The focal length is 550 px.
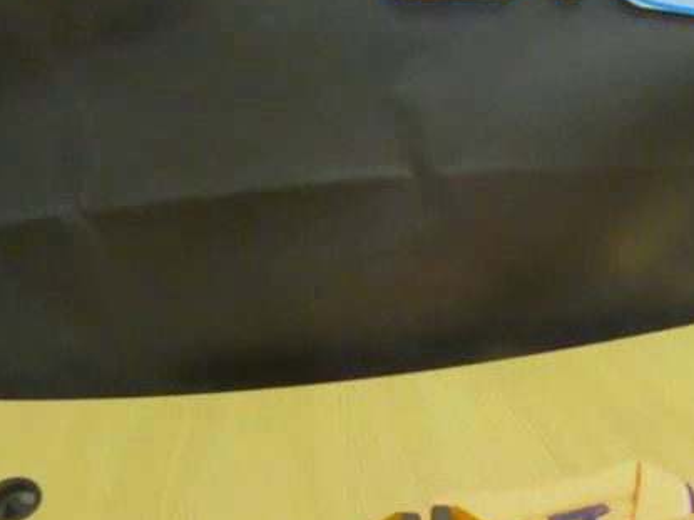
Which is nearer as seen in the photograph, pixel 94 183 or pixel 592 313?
pixel 94 183

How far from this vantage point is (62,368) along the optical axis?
499mm

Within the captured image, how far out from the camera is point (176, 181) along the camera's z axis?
44.3 centimetres

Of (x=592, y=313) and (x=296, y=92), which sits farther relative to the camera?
(x=592, y=313)

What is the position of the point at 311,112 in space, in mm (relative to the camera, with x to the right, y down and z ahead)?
(-32, -139, 432)

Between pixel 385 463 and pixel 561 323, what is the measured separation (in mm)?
267

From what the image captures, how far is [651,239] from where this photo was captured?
483 mm

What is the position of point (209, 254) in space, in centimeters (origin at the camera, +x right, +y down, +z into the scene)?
(-12.3, -0.6, 46.9)

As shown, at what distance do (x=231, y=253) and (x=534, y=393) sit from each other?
11.65 inches

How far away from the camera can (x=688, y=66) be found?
408 millimetres

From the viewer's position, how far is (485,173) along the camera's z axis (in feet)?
1.498

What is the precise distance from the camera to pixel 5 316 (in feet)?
1.545

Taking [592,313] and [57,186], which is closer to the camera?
[57,186]

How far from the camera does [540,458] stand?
339 mm

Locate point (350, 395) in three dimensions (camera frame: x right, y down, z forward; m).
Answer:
(0.001, 0.129, 0.439)

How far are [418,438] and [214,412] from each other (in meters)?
0.174

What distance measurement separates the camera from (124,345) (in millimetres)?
494

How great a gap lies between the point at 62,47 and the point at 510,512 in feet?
1.750

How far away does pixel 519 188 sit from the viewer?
46.2cm

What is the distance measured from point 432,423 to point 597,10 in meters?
0.440

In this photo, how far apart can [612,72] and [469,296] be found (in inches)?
11.09
